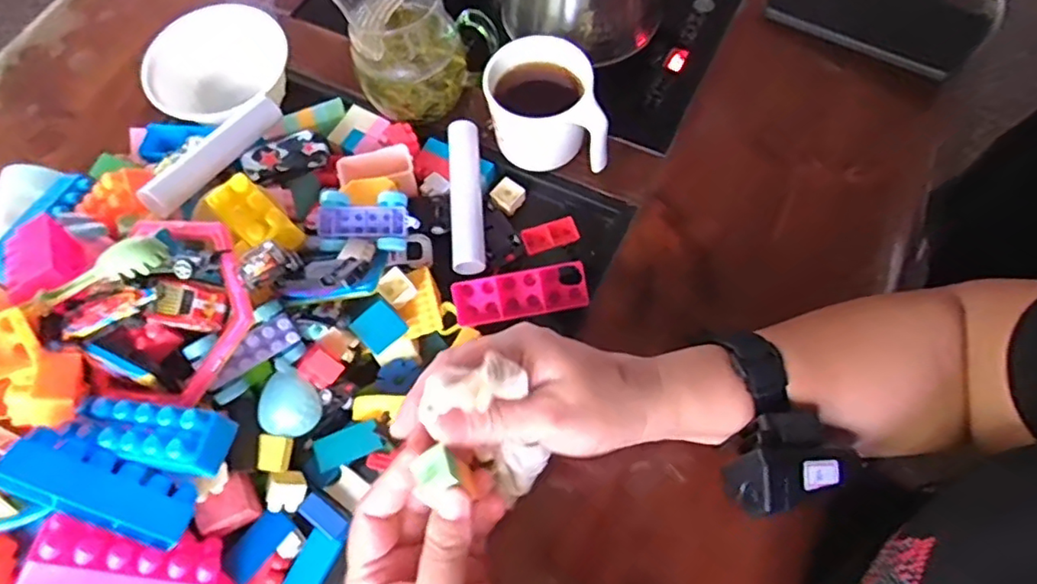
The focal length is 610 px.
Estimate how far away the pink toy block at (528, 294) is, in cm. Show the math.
Edges: (455, 307), (587, 283)
Actual size ≈ 9.4 cm
Size in the image = √((587 - 455)² + (307 - 283)²) = 134 px
Distance = focal length · actual size / size in the image = 610 · 9.4 / 134 = 42.8 cm
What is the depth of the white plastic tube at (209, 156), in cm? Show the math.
Edges: (146, 208), (275, 103)
Actual size ≈ 12.0 cm
Size in the image = √((275 - 146)² + (208 - 103)²) = 166 px
Distance = focal length · actual size / size in the image = 610 · 12.0 / 166 = 44.1 cm
